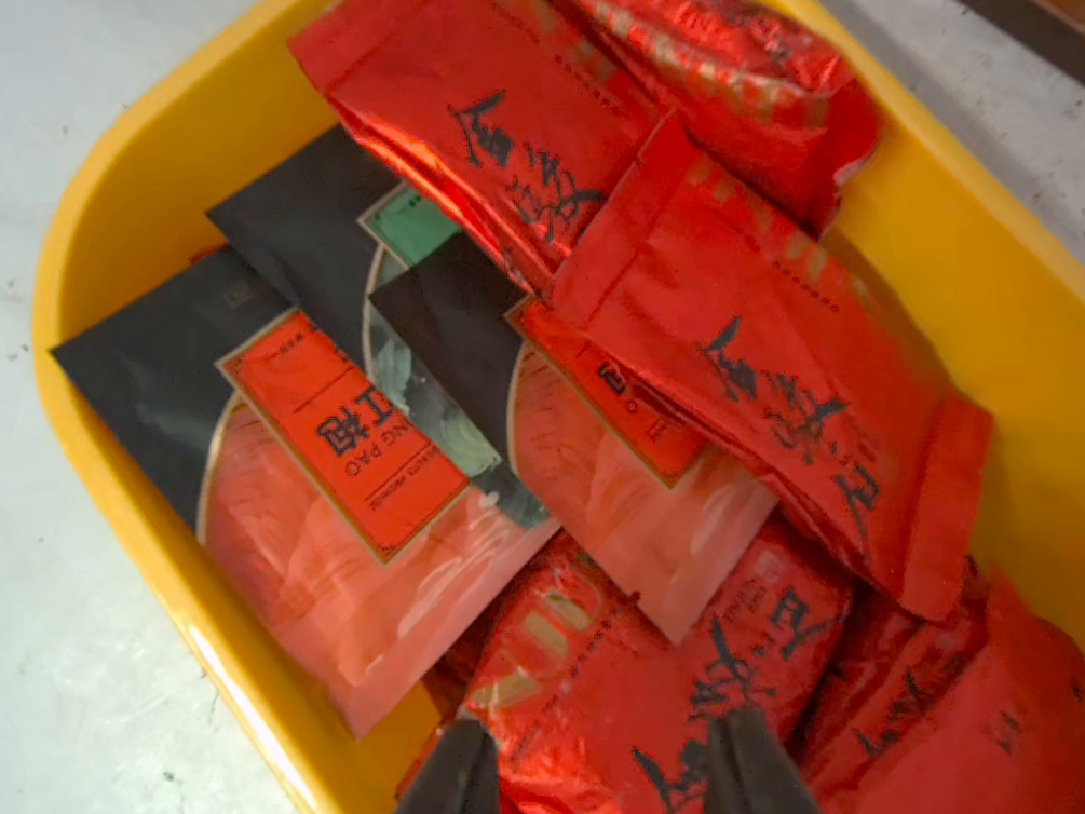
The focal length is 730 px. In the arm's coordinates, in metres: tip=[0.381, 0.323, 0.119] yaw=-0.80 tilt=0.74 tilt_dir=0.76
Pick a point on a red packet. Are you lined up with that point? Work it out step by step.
Red packet: at (592, 699)
Spot straight below the gripper: (599, 697)
Offset right in the picture ≈ -0.001 m
Offset up in the picture ≈ 0.000 m
Picture right, in the arm's axes = (cos(yaw), sin(yaw)) = (cos(-0.80), sin(-0.80)) = (0.697, -0.717)
Picture up, in the arm's axes = (-sin(yaw), cos(yaw)) = (0.717, 0.697)
Move = offset right × picture right + offset up × picture up = -0.001 × (0.697, -0.717) + 0.000 × (0.717, 0.697) = (-0.001, 0.001) m
New position = tip + move = (0.381, 0.323) + (-0.001, 0.001) = (0.380, 0.324) m
Distance to move = √((-0.001)² + 0.001²) = 0.001 m
Lined up (within 0.02 m)? 0.001 < 0.02, so yes
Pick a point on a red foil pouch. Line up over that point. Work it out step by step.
Red foil pouch: at (764, 87)
Spot straight below the gripper: (599, 697)
Offset right in the picture ≈ 0.031 m
Offset up in the picture ≈ 0.108 m
Picture right, in the arm's axes = (cos(yaw), sin(yaw)) = (cos(-0.80), sin(-0.80)) = (0.697, -0.717)
Picture up, in the arm's axes = (-sin(yaw), cos(yaw)) = (0.717, 0.697)
Move = offset right × picture right + offset up × picture up = 0.031 × (0.697, -0.717) + 0.108 × (0.717, 0.697) = (0.099, 0.053) m
New position = tip + move = (0.381, 0.323) + (0.099, 0.053) = (0.480, 0.376) m
Distance to move = √(0.099² + 0.053²) = 0.112 m
Already lined up (within 0.02 m)? 0.112 ≥ 0.02, so no
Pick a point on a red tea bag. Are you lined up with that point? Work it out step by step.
Red tea bag: at (476, 92)
Spot straight below the gripper: (599, 697)
Offset right in the picture ≈ -0.026 m
Offset up in the picture ≈ 0.108 m
Picture right, in the arm's axes = (cos(yaw), sin(yaw)) = (cos(-0.80), sin(-0.80)) = (0.697, -0.717)
Picture up, in the arm's axes = (-sin(yaw), cos(yaw)) = (0.717, 0.697)
Move = offset right × picture right + offset up × picture up = -0.026 × (0.697, -0.717) + 0.108 × (0.717, 0.697) = (0.059, 0.094) m
New position = tip + move = (0.381, 0.323) + (0.059, 0.094) = (0.440, 0.417) m
Distance to move = √(0.059² + 0.094²) = 0.111 m
Lined up (within 0.02 m)? 0.111 ≥ 0.02, so no
